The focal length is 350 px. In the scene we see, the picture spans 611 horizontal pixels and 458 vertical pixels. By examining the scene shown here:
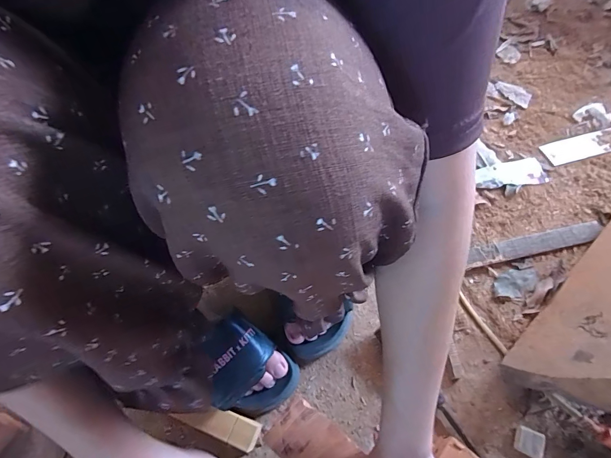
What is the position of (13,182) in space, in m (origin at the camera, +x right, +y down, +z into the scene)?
(-0.090, -0.014, 0.111)

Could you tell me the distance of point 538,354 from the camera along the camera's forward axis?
441mm

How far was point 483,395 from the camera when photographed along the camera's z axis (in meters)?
0.470

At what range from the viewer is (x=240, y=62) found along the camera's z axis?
0.102m

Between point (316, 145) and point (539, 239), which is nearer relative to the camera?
point (316, 145)

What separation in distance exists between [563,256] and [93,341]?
25.62 inches

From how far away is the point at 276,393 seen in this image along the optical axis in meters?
0.461

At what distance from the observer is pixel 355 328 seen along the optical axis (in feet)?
1.729

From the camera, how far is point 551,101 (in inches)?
29.97

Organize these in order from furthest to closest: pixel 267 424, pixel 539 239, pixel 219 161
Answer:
pixel 539 239 → pixel 267 424 → pixel 219 161

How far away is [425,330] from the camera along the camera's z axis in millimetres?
262

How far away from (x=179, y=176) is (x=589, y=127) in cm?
87.5

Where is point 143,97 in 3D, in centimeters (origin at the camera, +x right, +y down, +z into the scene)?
(-5.0, -4.0, 11.1)

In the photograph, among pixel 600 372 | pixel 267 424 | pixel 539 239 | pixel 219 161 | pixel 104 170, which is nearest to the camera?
pixel 219 161

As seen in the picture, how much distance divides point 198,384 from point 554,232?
1.956 feet

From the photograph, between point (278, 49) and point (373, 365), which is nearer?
point (278, 49)

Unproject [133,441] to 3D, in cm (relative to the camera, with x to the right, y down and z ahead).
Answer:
(-12.2, 15.1, 24.3)

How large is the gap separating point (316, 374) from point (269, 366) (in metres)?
0.078

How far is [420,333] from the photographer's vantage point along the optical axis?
26.4 cm

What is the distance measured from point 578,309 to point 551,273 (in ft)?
0.322

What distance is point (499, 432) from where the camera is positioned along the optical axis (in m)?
0.444

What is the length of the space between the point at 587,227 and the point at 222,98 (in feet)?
2.252

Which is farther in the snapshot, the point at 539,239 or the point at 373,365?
the point at 539,239
